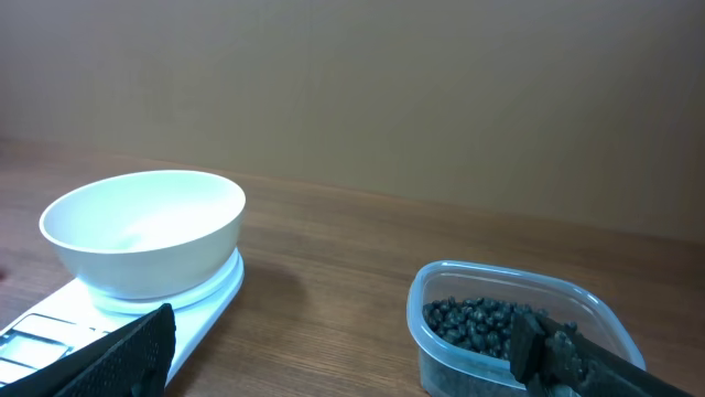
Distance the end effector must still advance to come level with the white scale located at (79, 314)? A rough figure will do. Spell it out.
one hundred sixty-two millimetres
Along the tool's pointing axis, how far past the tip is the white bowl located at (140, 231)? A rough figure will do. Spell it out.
two hundred sixty-four millimetres
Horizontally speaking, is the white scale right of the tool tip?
no
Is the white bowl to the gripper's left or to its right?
left
